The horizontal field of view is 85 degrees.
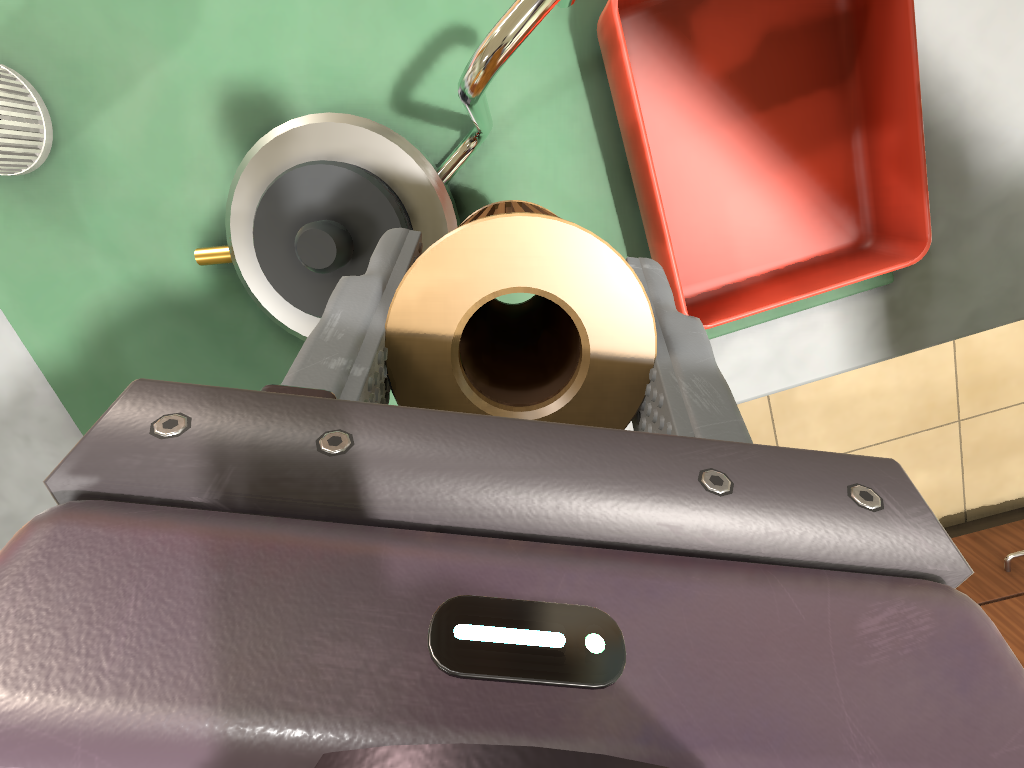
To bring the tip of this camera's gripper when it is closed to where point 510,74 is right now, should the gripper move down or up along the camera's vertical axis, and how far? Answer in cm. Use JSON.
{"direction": "up", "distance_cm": 13.7}

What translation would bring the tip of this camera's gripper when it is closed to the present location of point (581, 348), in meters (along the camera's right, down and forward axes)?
(0.012, 0.024, -0.041)

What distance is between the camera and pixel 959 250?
0.34m

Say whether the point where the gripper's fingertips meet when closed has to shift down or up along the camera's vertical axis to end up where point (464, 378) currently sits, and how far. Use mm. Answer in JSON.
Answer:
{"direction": "down", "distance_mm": 30}

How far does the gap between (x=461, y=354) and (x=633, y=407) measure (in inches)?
1.57

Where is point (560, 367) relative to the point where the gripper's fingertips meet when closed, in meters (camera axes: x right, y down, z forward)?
(0.009, 0.028, -0.023)

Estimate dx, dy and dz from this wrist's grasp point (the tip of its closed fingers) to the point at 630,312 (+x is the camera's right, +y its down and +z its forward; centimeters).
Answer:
(2.2, 1.7, -4.6)

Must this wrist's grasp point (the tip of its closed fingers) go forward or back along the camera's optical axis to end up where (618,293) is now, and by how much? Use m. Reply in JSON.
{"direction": "back", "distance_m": 0.047}

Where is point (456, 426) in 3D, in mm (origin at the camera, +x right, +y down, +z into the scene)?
(-8, 6, 77)

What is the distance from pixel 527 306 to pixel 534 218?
11.8 centimetres

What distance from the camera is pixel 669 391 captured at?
110 millimetres

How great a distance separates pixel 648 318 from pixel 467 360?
43 millimetres

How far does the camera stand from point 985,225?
338 mm

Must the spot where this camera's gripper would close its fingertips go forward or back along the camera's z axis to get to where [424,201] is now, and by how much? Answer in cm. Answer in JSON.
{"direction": "forward", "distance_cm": 13.9}

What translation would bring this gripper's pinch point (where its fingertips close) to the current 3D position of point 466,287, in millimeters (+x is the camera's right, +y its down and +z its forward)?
(-12, 12, -48)

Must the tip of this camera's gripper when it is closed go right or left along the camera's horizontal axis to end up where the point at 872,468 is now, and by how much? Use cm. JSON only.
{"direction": "right", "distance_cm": 4.9}

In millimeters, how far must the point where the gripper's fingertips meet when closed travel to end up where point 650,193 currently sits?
155

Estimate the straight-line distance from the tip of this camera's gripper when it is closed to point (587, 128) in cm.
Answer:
19.1

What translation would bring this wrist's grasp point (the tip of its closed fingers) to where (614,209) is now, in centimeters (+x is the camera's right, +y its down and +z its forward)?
(5.8, -7.1, 16.5)

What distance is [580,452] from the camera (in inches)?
2.97
